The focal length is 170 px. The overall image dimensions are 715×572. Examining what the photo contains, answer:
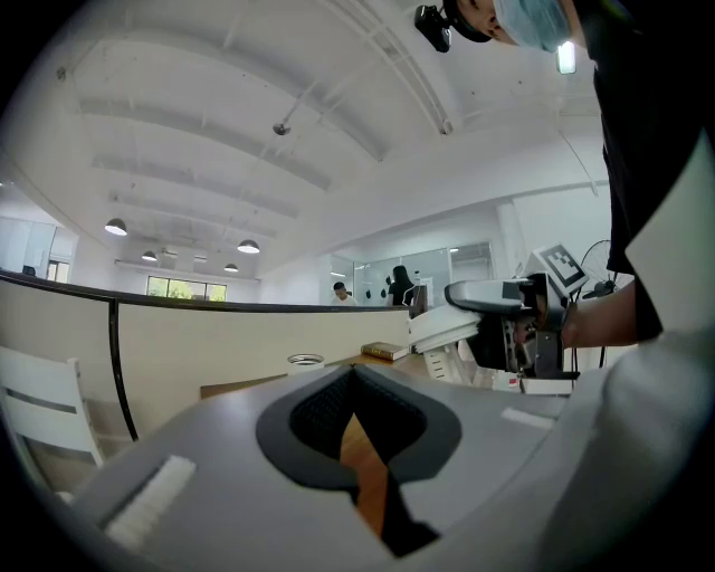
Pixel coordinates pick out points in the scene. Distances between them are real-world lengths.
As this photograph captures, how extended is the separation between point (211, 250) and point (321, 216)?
4.199 metres

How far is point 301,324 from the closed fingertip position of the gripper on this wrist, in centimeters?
65.9

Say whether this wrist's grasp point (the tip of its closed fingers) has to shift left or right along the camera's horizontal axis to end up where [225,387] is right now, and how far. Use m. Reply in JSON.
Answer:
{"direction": "left", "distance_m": 0.437}

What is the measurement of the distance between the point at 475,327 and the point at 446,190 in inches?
94.77

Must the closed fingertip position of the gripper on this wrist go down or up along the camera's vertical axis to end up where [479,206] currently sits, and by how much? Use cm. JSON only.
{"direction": "up", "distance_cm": 98.9}

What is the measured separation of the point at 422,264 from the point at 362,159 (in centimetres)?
274.3

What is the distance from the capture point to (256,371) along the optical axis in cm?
53.8

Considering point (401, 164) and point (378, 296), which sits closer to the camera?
point (401, 164)

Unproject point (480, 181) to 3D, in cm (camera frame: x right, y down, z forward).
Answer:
(152.7, -122.6, 156.1)

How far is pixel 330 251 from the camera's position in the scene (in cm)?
361.9

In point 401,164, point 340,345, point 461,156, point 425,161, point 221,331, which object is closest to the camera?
point 221,331

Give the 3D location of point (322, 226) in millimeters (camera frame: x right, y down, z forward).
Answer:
(-718, -1289, 3662)

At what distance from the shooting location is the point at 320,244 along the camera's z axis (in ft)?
11.924

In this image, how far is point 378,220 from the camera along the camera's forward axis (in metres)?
2.630

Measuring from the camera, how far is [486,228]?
9.838ft

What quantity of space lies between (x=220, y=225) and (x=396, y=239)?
4891 millimetres

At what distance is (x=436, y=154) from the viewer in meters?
1.967

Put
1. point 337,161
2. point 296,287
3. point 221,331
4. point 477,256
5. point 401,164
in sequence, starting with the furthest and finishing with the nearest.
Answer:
point 296,287 → point 477,256 → point 337,161 → point 401,164 → point 221,331

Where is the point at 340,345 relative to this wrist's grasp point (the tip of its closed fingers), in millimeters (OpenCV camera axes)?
(-82, 280, 751)

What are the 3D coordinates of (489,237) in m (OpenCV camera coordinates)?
(2.894, -0.977, 2.958)

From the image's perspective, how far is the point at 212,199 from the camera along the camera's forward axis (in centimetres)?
304.7

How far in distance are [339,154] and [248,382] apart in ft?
11.391

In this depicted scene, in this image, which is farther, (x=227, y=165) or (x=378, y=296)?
(x=378, y=296)

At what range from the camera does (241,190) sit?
3172 millimetres

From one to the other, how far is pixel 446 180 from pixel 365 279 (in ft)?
11.818

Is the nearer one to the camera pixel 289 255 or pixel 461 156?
pixel 461 156

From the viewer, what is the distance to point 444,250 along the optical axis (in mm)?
3700
